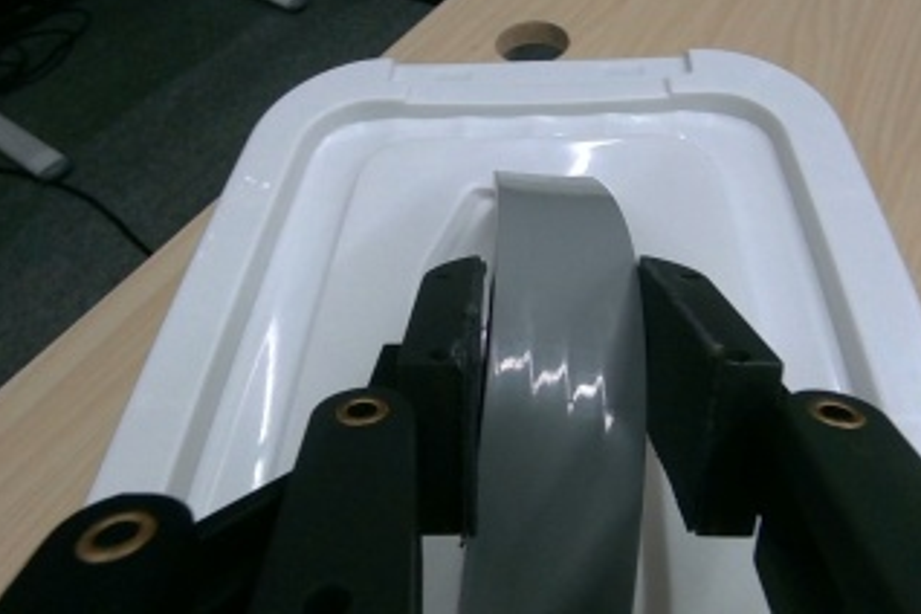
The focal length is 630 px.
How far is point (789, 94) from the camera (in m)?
0.175
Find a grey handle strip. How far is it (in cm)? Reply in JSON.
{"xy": [551, 545], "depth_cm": 8.1}
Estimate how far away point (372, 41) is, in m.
1.599
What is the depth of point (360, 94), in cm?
19.0
